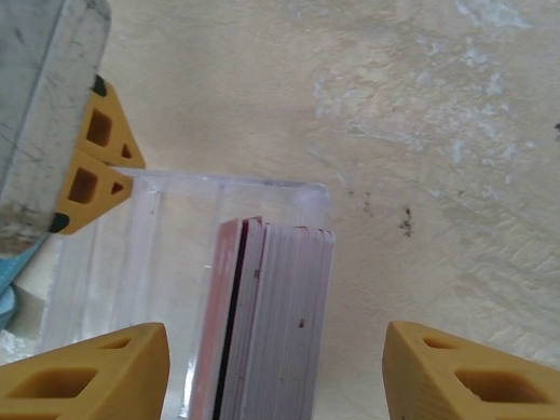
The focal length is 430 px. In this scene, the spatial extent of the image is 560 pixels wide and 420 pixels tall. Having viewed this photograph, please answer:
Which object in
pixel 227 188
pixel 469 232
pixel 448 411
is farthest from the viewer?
pixel 227 188

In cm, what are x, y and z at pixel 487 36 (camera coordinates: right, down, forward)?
(8.7, -7.3, 17.4)

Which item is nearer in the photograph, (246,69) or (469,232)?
(469,232)

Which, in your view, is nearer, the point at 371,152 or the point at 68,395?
the point at 68,395

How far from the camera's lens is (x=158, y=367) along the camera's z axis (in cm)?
9.0

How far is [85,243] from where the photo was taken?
20.4cm

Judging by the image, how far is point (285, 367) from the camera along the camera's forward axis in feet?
0.33

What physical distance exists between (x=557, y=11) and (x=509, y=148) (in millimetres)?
60

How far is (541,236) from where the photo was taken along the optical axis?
0.541 feet

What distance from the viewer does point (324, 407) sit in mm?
177

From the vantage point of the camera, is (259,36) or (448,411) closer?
(448,411)

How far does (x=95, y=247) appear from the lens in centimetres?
20.3

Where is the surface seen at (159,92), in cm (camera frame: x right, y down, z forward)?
(-5.9, -5.7, 20.2)

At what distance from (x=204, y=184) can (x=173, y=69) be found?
2.33 inches

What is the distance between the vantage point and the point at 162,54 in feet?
0.67

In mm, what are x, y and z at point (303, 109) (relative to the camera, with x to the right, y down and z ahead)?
(11, -45, 187)

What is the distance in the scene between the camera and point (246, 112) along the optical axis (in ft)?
0.63

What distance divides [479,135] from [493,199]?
26 mm

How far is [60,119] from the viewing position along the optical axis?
5.5 cm

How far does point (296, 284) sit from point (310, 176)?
89 mm

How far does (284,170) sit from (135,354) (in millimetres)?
122

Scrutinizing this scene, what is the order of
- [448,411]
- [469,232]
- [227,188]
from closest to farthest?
1. [448,411]
2. [469,232]
3. [227,188]

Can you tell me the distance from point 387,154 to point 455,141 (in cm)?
2.8
